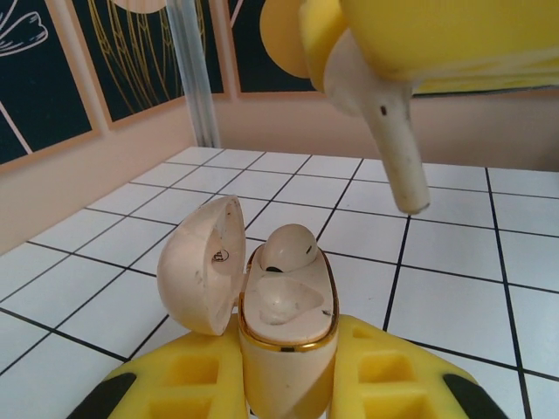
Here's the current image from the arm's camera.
Q: which way does the lid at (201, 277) need to move to get to the earbud? left or right?
A: Right
Q: Can you confirm whether the earbud is wider than 3 centimeters? True or false?
A: False
